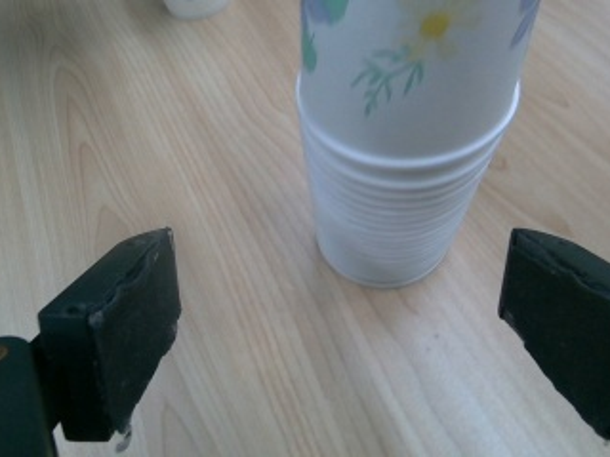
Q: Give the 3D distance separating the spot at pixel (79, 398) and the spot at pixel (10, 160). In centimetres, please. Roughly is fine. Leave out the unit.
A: 28
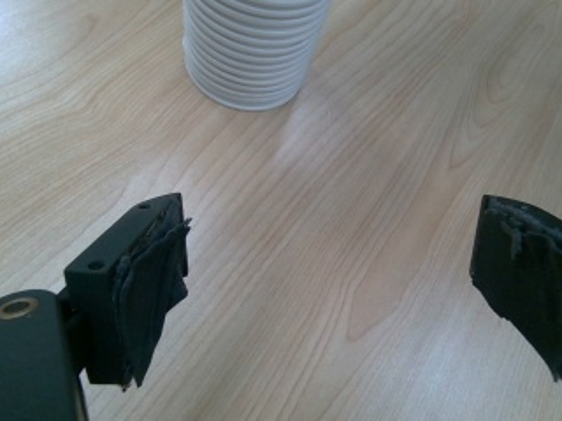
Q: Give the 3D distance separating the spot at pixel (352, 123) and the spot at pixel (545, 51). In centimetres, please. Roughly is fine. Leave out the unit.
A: 21
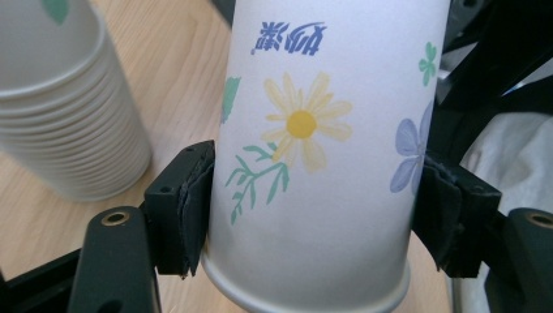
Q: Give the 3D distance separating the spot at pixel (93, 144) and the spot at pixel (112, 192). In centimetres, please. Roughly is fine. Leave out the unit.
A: 5
